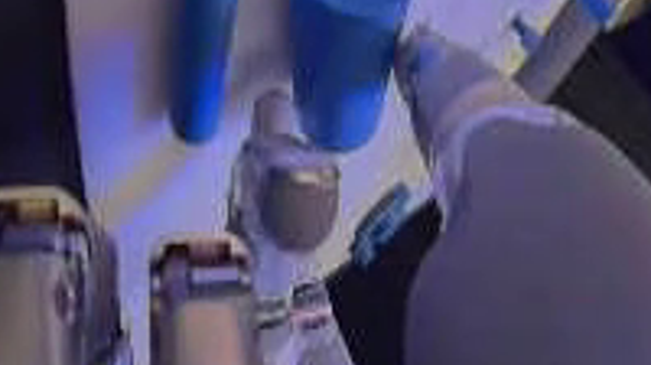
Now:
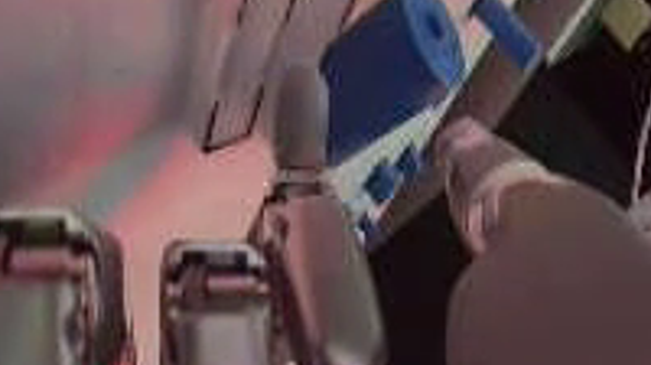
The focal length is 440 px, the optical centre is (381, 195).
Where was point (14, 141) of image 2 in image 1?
[271, 37]
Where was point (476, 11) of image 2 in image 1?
out of view
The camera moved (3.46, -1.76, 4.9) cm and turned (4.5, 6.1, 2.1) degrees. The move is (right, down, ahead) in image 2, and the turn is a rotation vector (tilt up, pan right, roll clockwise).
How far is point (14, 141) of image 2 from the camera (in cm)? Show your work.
Same point in image 1: (271, 37)
Lens distortion: too large to triangulate
Depth ≈ 7.9 cm
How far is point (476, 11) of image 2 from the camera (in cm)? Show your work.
Same point in image 1: out of view, so can't triangulate
Depth ≈ 22.9 cm
